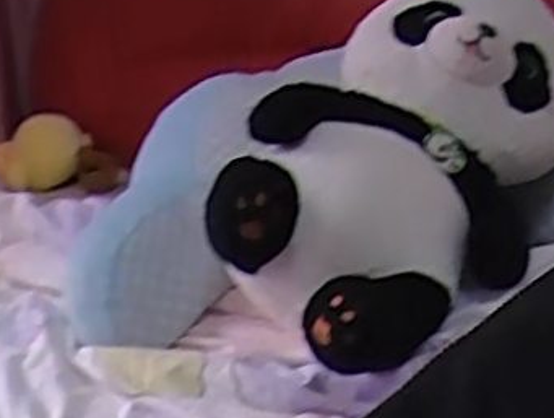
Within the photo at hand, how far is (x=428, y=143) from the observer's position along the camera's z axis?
2.808ft

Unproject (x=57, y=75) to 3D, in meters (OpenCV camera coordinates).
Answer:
(-0.347, -0.211, 1.430)

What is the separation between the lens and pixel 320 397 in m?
0.795

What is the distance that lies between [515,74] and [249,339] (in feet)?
1.180

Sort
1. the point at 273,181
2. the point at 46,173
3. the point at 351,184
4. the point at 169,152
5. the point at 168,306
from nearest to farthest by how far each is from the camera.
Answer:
the point at 273,181, the point at 351,184, the point at 168,306, the point at 169,152, the point at 46,173

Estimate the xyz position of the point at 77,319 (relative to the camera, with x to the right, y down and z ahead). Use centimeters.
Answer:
(-20.8, 11.5, 94.2)

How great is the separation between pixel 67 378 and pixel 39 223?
0.299 metres

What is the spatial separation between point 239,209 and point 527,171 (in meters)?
0.321

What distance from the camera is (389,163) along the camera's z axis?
0.841m

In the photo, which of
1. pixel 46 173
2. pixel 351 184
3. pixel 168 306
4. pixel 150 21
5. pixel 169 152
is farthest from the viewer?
pixel 46 173

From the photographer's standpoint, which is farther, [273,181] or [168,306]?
[168,306]

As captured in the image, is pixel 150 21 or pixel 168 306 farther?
pixel 150 21

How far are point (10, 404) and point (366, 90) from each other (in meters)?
0.443

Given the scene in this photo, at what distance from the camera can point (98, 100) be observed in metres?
1.549

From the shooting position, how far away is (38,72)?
1380mm

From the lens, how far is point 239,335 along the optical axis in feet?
2.911

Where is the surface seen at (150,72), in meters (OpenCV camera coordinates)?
(-0.218, -0.235, 1.565)

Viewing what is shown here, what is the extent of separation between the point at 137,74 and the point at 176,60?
7.7cm

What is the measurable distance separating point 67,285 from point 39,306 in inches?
1.71

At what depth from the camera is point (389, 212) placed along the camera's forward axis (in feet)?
2.747

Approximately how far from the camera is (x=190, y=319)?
3.070ft

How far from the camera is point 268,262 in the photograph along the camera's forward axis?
78.7 centimetres

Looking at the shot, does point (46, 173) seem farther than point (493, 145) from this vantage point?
Yes
